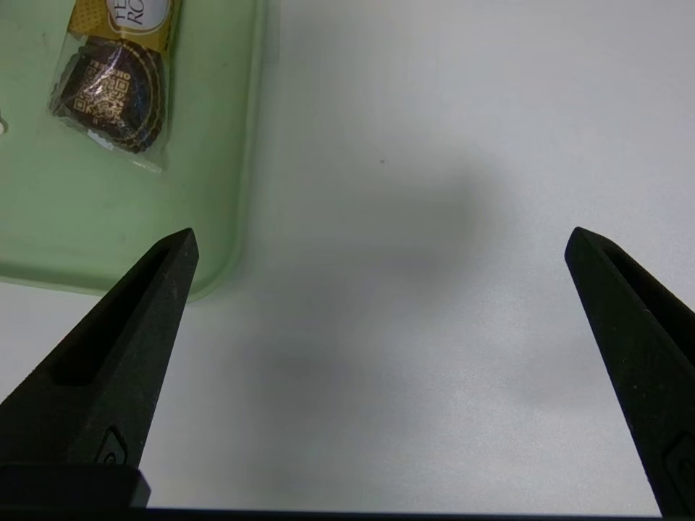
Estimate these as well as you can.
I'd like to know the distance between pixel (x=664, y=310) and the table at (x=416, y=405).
Roughly 14.0 cm.
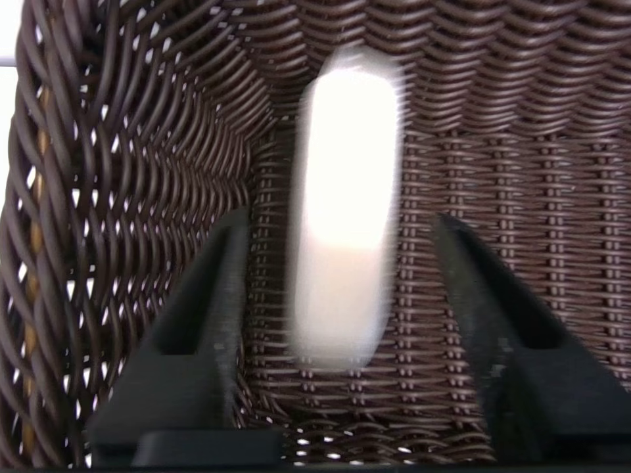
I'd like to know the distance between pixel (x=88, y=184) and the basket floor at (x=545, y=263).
Roughly 17.8 cm.
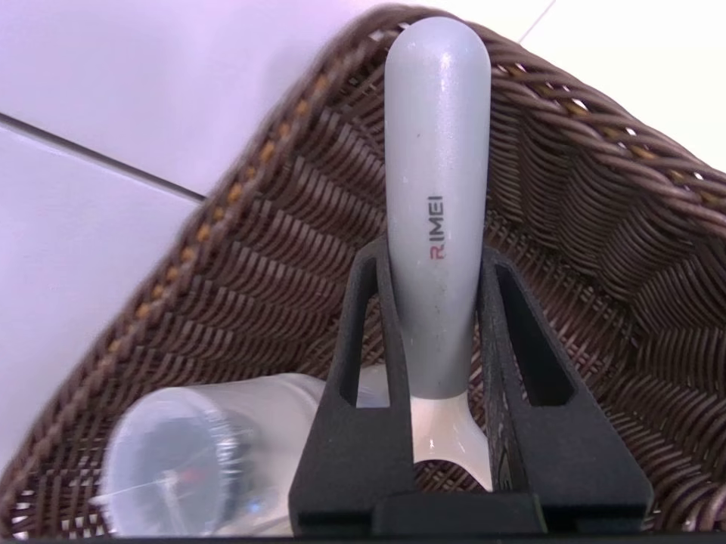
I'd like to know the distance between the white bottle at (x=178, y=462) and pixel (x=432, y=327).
Roughly 7.9 cm.
